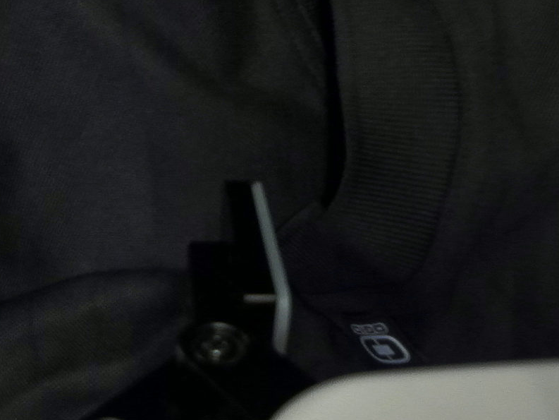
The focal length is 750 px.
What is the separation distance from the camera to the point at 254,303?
0.108 meters

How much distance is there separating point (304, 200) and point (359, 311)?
43 millimetres

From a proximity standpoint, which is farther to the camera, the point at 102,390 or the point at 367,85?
the point at 102,390

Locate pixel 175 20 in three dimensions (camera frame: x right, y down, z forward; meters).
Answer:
(-0.025, -0.046, 0.179)

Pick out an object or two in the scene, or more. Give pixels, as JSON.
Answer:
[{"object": "ribbed band", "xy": [401, 84]}]

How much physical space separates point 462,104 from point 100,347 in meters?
0.118

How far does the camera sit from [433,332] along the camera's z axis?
0.821 ft

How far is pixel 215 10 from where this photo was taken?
185 millimetres

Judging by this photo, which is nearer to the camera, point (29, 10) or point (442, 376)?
point (442, 376)

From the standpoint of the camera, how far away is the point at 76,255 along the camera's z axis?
20.4cm

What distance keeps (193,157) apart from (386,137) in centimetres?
4.8

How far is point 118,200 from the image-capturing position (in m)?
0.199

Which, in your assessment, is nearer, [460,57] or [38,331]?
[460,57]

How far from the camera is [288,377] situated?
0.098 m

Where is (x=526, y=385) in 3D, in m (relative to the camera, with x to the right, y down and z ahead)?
(0.025, 0.018, 0.081)

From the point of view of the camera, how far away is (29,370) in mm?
206

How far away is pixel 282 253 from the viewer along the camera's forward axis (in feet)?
0.707

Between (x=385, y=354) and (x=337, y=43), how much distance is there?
0.102 meters
